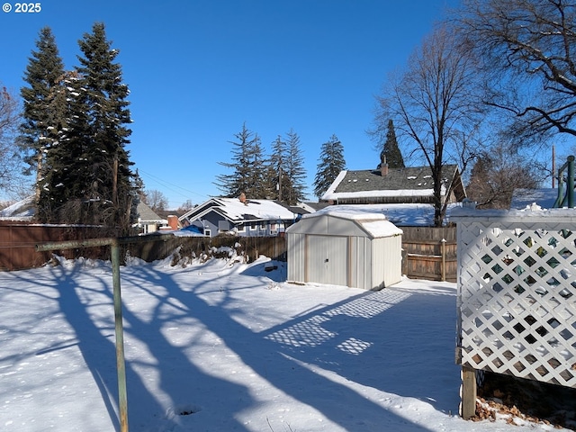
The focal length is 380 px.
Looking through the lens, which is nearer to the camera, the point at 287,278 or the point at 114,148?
the point at 287,278

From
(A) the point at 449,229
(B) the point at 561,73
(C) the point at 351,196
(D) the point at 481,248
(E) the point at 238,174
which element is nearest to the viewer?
(D) the point at 481,248

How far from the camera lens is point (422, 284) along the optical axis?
1212 cm

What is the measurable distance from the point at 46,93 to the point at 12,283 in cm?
1771

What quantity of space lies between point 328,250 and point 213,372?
7.01 meters

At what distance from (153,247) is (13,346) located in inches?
496

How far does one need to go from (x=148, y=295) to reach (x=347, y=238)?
581 cm

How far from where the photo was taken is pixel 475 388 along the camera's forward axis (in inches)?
130

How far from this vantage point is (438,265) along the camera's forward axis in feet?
42.4

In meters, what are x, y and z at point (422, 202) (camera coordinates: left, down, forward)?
(-10.11, -1.05, 28.17)

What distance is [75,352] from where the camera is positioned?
18.4 feet

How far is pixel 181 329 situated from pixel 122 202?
14.6 meters

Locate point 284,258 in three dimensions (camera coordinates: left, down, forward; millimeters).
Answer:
(129, 1745, 15312)

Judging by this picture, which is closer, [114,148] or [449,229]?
[449,229]

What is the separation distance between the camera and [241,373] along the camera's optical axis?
4.67 metres

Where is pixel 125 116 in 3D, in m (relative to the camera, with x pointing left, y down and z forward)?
(9.87, -6.04, 22.78)

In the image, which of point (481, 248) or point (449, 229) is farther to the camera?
point (449, 229)

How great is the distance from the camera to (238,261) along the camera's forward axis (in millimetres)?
15914

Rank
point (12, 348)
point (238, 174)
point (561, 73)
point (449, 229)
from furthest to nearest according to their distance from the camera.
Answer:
point (238, 174) > point (449, 229) > point (561, 73) > point (12, 348)

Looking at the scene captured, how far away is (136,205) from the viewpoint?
2605cm

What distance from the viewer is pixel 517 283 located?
3232 millimetres

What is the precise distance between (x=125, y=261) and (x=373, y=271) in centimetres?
1200

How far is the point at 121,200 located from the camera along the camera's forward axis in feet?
64.6
